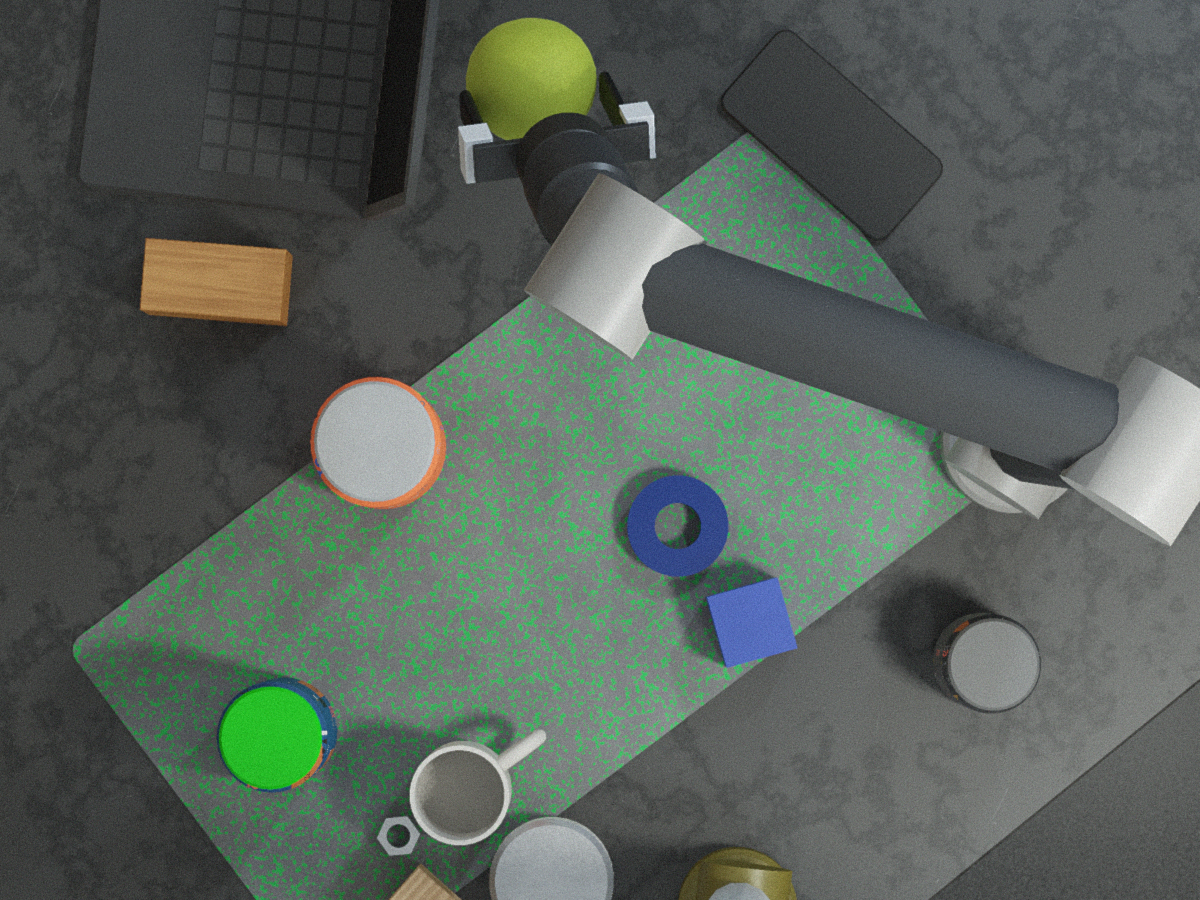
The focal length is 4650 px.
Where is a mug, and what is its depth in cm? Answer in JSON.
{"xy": [466, 789], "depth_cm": 320.5}
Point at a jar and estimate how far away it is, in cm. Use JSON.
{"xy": [276, 734], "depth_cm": 306.5}
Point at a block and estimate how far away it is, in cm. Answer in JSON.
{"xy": [216, 282], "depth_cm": 315.0}
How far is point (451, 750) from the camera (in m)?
3.123
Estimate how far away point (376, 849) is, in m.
3.208
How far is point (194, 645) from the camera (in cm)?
321.2
